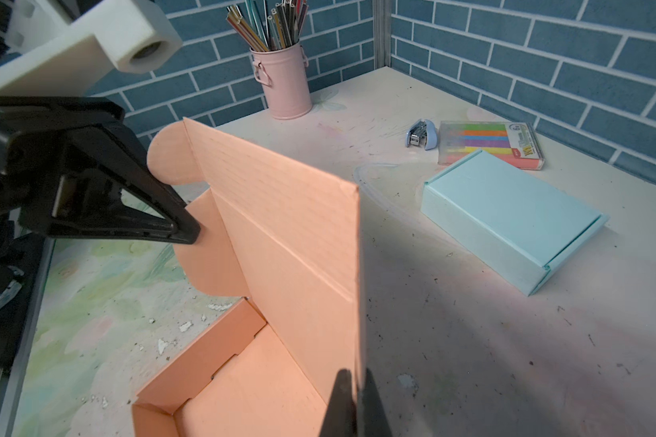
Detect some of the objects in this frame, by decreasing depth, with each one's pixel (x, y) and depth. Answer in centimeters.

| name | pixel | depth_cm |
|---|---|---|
| pink metal bucket | [281, 73] | 50.0 |
| clear plastic case | [516, 144] | 40.0 |
| light blue box | [524, 228] | 26.9 |

